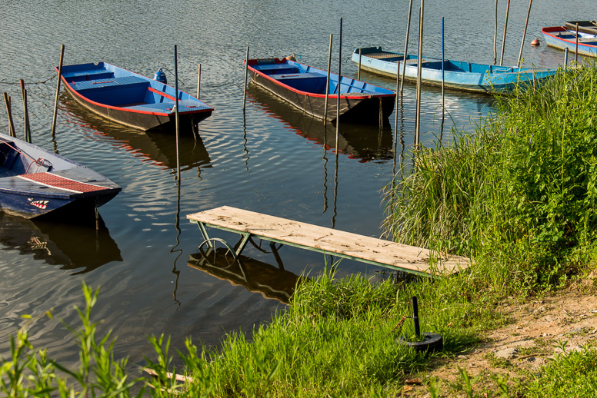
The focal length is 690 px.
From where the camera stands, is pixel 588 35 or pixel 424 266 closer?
pixel 424 266

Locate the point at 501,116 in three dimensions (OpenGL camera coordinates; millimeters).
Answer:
(3129, 1274, -10639)

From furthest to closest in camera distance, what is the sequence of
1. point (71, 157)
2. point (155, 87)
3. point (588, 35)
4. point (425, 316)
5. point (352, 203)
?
point (588, 35), point (155, 87), point (71, 157), point (352, 203), point (425, 316)

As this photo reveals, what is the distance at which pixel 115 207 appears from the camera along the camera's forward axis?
13357 mm

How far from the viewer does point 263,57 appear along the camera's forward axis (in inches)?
1087

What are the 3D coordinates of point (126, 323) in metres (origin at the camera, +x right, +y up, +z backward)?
(-2.33, -1.68, -9.49)

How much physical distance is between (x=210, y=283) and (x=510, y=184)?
4.68 m

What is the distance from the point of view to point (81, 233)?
12.2 meters

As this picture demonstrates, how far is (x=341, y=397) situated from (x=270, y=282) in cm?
496

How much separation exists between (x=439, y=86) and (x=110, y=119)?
35.6 ft

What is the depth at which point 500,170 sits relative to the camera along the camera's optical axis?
8947mm

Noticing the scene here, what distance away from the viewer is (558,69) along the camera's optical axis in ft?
36.9

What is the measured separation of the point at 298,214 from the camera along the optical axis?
1320 centimetres

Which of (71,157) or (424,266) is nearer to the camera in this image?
(424,266)

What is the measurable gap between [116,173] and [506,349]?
10818mm

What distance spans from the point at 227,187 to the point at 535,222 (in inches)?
297

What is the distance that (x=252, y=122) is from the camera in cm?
1942

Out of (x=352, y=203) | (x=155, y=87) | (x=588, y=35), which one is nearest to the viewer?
(x=352, y=203)

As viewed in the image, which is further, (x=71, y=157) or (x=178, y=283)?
(x=71, y=157)

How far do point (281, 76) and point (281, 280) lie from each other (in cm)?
1199

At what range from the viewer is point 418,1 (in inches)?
1610

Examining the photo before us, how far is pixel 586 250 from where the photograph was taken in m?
7.92

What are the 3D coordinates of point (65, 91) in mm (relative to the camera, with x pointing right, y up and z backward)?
(-7427, 3449, -21945)
